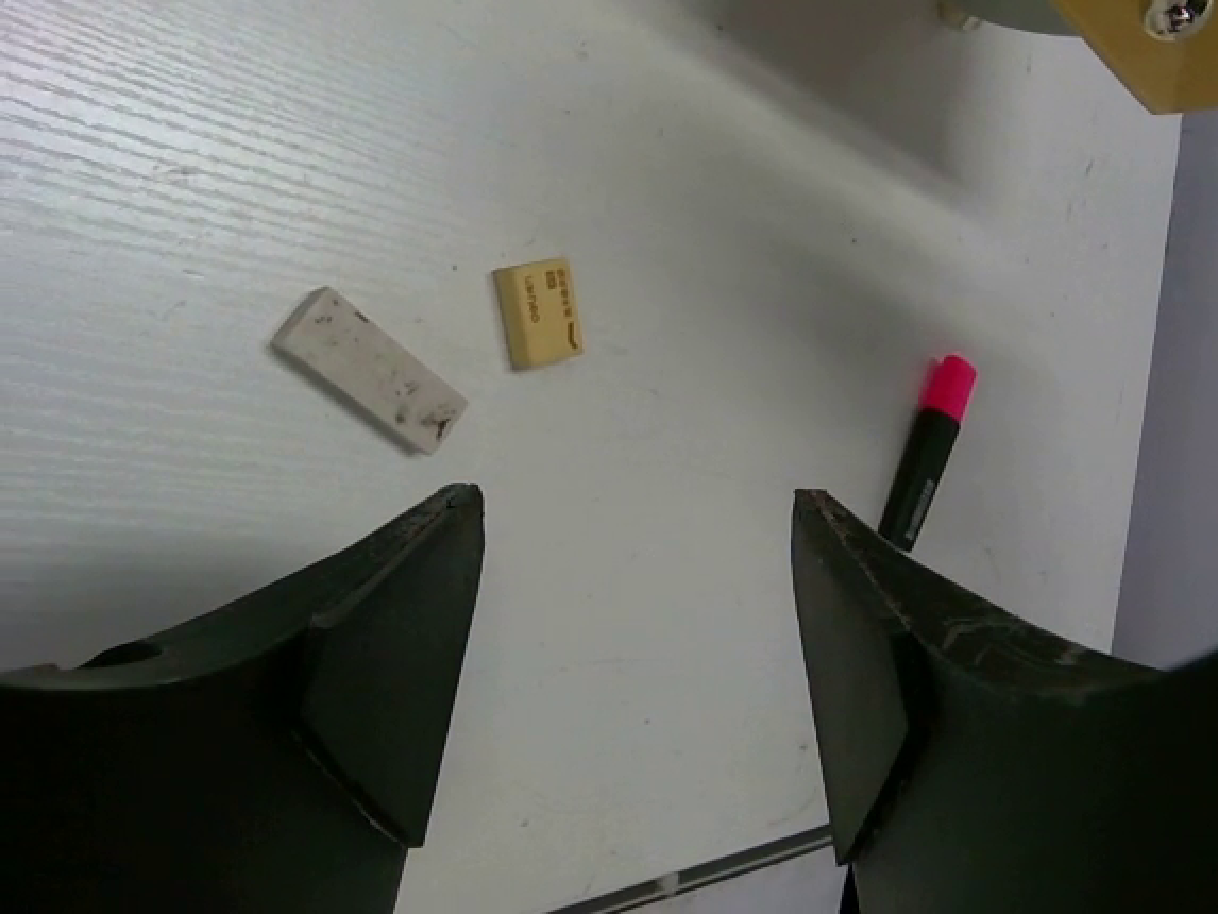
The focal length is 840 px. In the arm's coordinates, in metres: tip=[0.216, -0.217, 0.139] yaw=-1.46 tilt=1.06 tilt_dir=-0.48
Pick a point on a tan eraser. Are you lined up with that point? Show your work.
Tan eraser: pixel (536, 292)
Spot straight below the gripper: (340, 445)
Offset right in the image ≈ 0.058 m
Offset up in the image ≈ 0.045 m
Image right, in the arm's axes = (cos(yaw), sin(yaw)) = (cos(-1.46), sin(-1.46)) = (0.111, -0.994)
Image up, in the arm's axes = (-sin(yaw), cos(yaw)) = (0.994, 0.111)
Move = offset right × image right + offset up × image up = 0.058 × (0.111, -0.994) + 0.045 × (0.994, 0.111) = (0.051, -0.053) m
Target = tip + move = (0.216, -0.217) + (0.051, -0.053) = (0.267, -0.270) m
Length of the move = √(0.051² + (-0.053)²) = 0.074 m
Lined up (within 0.02 m)? 0.074 ≥ 0.02, so no
